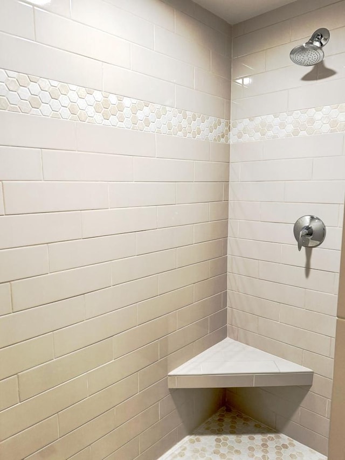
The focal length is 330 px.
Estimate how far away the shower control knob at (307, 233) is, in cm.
158.7
